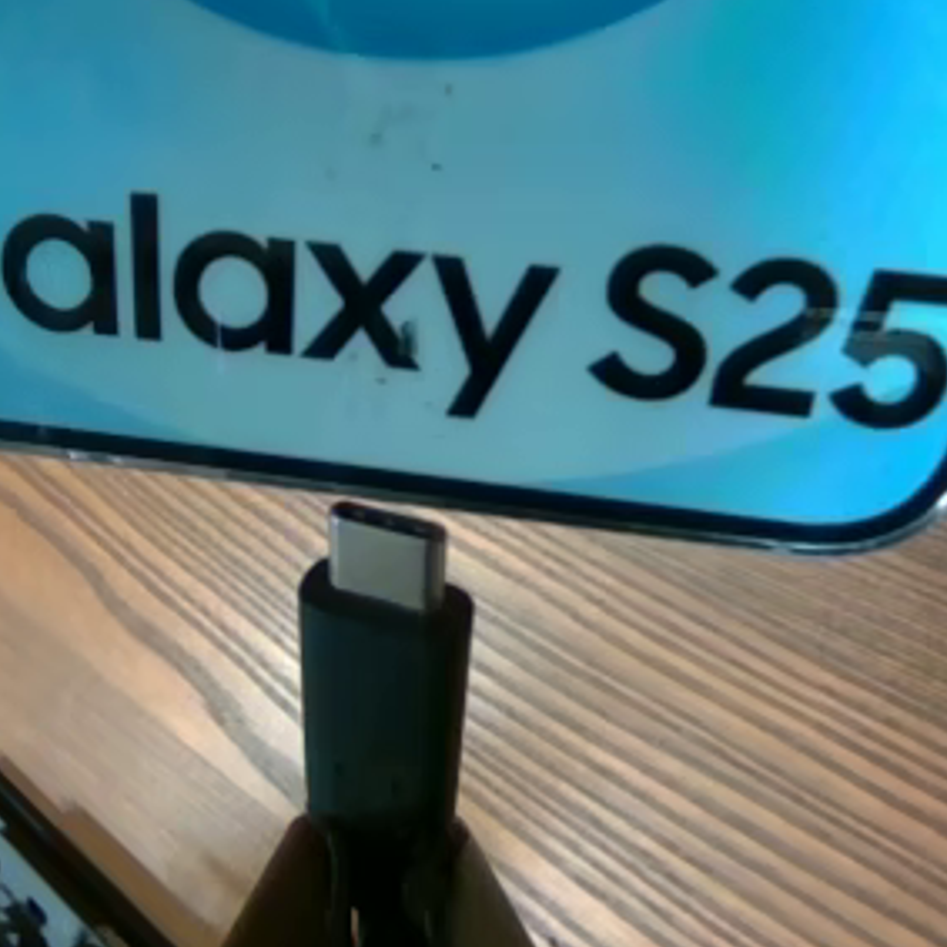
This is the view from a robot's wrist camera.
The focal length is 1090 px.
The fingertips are 20.3 cm off the table.
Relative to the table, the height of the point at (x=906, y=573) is 0.0 cm.
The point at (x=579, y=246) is 21.8 cm above the table.
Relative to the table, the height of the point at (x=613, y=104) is 22.0 cm.
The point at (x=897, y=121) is 21.2 cm above the table.
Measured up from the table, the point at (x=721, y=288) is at 21.4 cm.
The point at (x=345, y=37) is 22.8 cm above the table.
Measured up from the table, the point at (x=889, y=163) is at 21.2 cm.
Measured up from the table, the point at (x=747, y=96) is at 21.7 cm.
